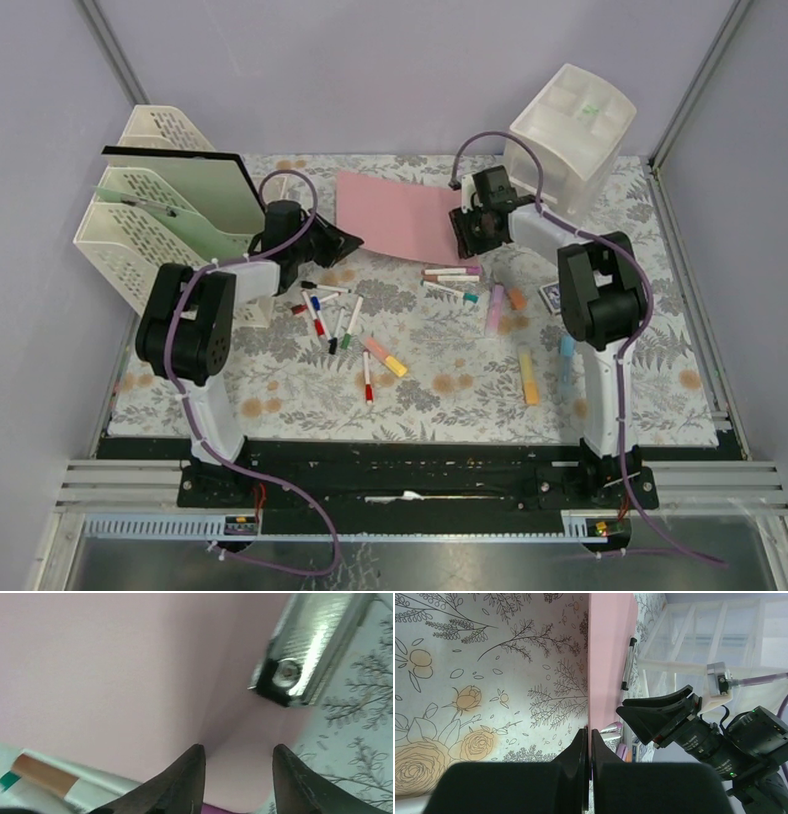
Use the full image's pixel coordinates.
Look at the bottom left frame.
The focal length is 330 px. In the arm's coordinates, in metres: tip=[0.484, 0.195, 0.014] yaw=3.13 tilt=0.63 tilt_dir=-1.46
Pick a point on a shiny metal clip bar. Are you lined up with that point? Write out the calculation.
Shiny metal clip bar: at (318, 606)
Where the gripper would land if it went straight down: (239, 747)
Error right in the picture ≈ 0.033 m
Error up in the picture ≈ 0.062 m
Picture right, in the arm's axes = (cos(yaw), sin(yaw)) = (cos(3.13), sin(3.13)) = (-1.000, 0.012)
Picture up, in the arm's axes = (-sin(yaw), cos(yaw)) = (-0.012, -1.000)
Move = error right × picture right + error up × picture up = 0.033 × (-1.000, 0.012) + 0.062 × (-0.012, -1.000) = (-0.034, -0.062) m
Goal = tip + move = (0.484, 0.195) + (-0.034, -0.062) = (0.450, 0.133) m
Length of the move = √((-0.034)² + (-0.062)²) = 0.071 m
Lined up (within 0.02 m)? 0.071 ≥ 0.02, so no
